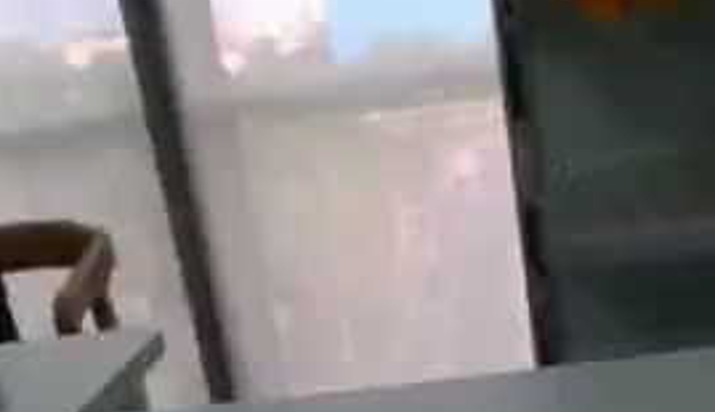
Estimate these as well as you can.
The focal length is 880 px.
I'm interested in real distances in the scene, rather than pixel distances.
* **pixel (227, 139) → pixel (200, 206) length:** 15 cm
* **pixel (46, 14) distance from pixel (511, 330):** 112 cm
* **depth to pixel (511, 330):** 176 cm
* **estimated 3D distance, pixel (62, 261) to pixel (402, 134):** 69 cm
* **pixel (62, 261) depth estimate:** 175 cm
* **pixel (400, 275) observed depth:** 179 cm
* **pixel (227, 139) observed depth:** 181 cm
